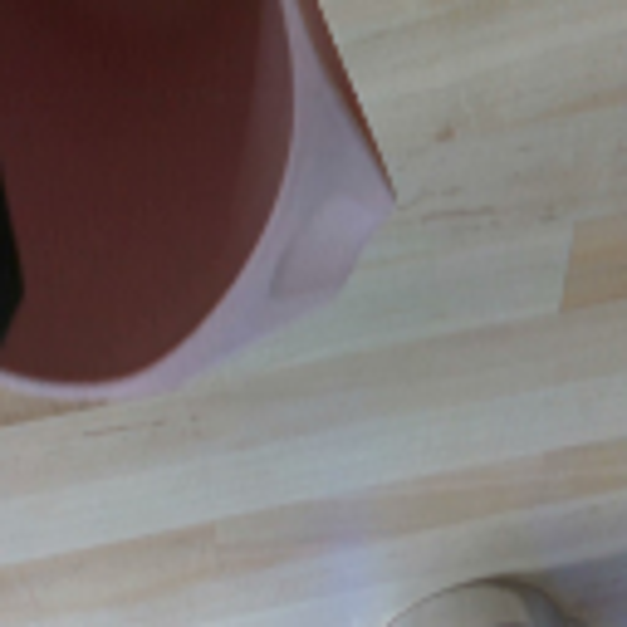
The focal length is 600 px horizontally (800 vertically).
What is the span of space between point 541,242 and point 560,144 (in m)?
0.033

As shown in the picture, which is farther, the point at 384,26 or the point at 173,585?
the point at 173,585

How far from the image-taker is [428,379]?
0.918ft

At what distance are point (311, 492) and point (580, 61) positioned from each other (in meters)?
0.195

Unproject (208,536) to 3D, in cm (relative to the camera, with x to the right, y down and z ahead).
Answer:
(-5.7, 9.0, 32.7)

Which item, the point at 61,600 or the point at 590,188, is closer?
the point at 590,188

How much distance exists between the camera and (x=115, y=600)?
348 millimetres

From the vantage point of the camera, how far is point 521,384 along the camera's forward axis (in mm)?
287

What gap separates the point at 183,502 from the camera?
0.311m

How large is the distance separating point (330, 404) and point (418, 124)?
0.363ft

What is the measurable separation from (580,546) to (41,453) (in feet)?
0.981

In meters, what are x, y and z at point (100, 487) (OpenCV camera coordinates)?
(-0.105, 0.065, 0.300)

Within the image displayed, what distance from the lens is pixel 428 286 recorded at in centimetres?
25.2

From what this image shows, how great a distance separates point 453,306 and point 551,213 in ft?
0.156

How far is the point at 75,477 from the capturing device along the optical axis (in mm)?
295

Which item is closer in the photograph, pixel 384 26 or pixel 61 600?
pixel 384 26

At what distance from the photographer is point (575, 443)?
0.312 metres

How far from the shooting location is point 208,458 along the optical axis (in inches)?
11.64

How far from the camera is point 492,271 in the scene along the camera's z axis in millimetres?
251

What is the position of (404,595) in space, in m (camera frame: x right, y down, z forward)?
(0.055, 0.130, 0.372)

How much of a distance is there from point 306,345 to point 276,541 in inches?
4.37
